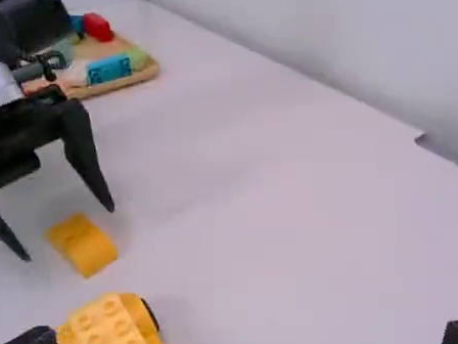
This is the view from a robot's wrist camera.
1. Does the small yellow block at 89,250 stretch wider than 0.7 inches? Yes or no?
Yes
